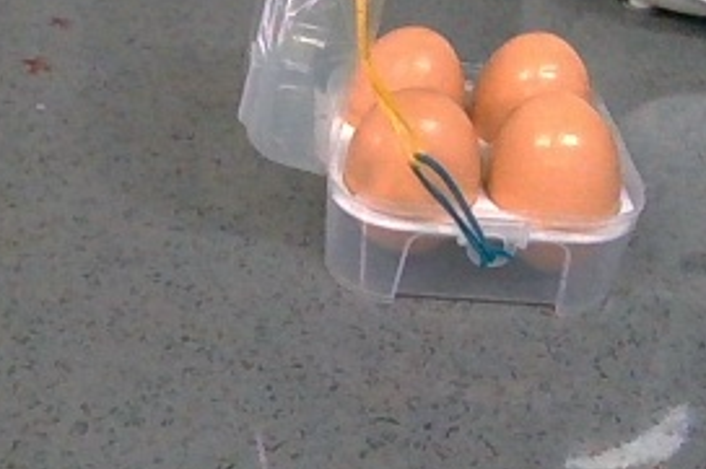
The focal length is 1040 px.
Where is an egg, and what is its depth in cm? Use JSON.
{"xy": [556, 172], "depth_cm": 31.0}
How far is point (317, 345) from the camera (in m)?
0.314
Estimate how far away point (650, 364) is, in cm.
31.5
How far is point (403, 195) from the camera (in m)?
0.317
